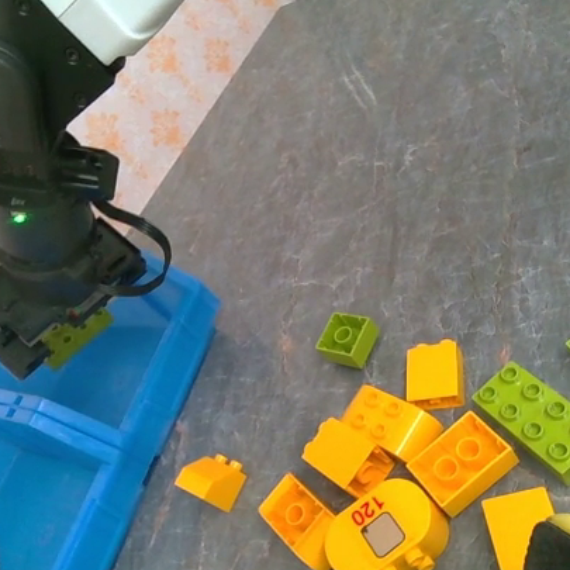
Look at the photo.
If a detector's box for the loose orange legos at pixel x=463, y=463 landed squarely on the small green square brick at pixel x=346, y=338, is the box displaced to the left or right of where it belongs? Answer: left
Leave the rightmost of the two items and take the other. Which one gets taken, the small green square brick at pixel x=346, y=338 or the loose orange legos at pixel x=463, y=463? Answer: the small green square brick
